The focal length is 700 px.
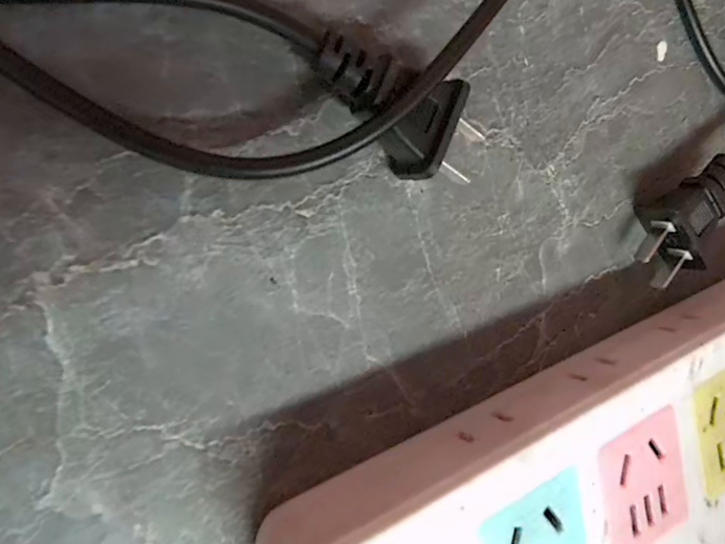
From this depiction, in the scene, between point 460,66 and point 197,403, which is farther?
point 460,66

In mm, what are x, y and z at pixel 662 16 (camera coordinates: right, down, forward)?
(110, -88, 241)

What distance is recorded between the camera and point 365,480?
0.176 metres

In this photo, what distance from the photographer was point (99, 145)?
15.7 centimetres

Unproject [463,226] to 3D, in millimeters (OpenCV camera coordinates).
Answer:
(30, -13, 204)

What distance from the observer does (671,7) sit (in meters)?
0.243

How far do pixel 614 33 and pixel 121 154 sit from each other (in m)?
0.165

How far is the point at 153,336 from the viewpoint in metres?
0.165

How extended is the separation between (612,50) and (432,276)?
0.102 m

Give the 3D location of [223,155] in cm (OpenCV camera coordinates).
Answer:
(-3.0, -2.5, 15.9)

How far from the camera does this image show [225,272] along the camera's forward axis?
0.172 meters

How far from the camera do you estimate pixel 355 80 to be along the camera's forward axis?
0.170 metres

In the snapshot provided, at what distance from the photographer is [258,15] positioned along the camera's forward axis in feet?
0.532

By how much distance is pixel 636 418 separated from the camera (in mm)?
199

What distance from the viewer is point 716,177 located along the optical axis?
0.775 feet

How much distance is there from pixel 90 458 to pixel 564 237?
14.5 centimetres

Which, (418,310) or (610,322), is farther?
(610,322)

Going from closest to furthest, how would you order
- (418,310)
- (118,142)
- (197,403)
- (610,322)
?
(118,142) < (197,403) < (418,310) < (610,322)

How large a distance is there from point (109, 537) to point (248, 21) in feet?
0.364

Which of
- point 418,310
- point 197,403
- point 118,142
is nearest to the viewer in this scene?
point 118,142

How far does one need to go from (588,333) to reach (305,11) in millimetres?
133

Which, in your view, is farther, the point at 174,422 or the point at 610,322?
the point at 610,322

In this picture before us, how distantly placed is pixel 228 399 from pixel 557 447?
3.29 inches
